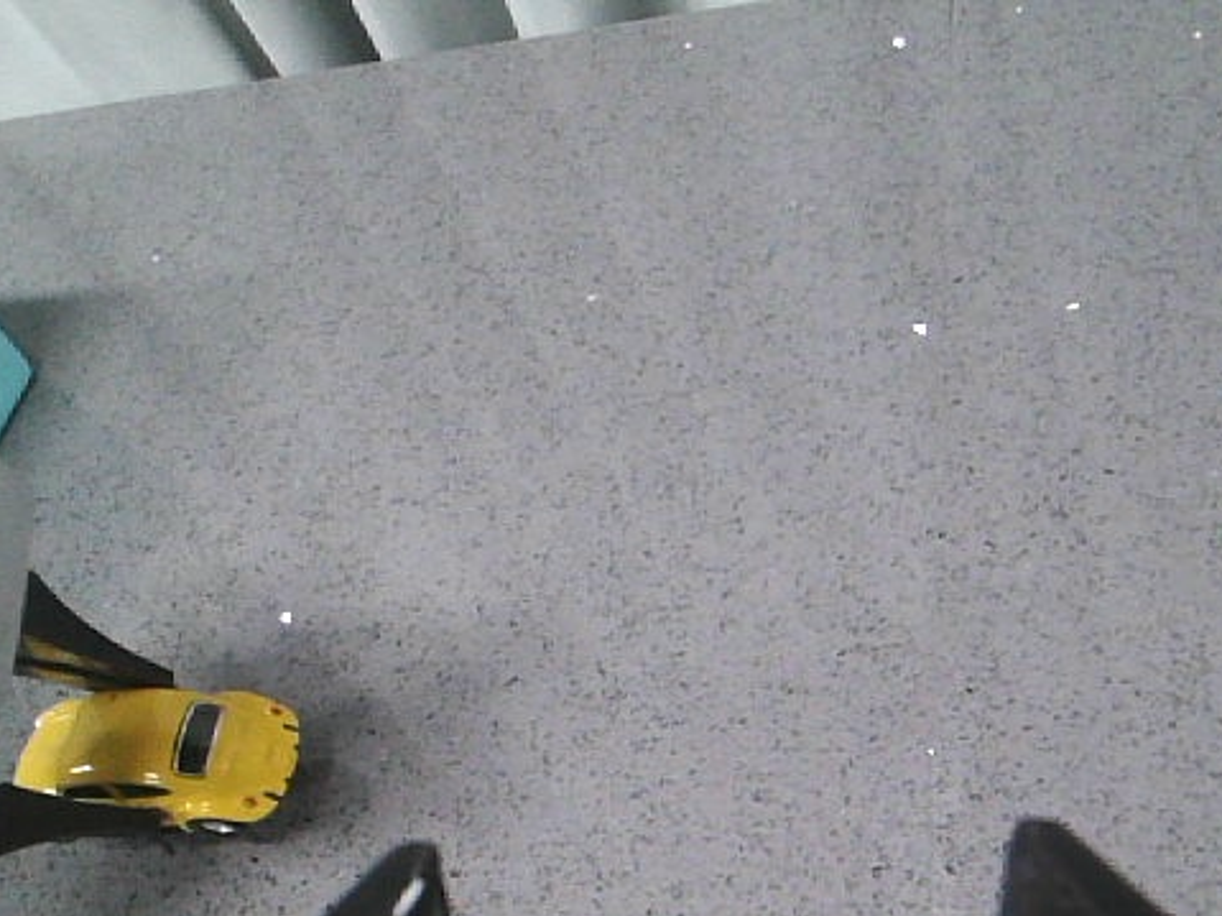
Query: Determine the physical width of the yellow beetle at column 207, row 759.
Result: 3.7 centimeters.
